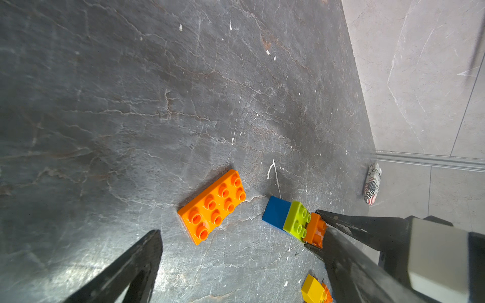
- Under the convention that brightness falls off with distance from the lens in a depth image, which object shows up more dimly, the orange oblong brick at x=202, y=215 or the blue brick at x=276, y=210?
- the blue brick
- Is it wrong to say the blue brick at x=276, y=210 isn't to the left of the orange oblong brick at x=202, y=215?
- no
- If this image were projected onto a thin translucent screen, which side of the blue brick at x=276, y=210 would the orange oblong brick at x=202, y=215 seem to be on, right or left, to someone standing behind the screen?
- right
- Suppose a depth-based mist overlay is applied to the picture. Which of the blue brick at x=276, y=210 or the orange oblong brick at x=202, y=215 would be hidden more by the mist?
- the blue brick
